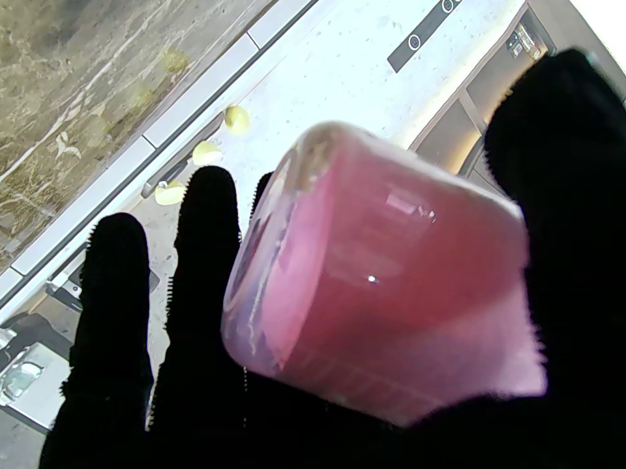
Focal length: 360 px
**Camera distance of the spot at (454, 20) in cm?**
74.6

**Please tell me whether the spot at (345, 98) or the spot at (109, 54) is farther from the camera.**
spot at (345, 98)

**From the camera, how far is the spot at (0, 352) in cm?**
43.7

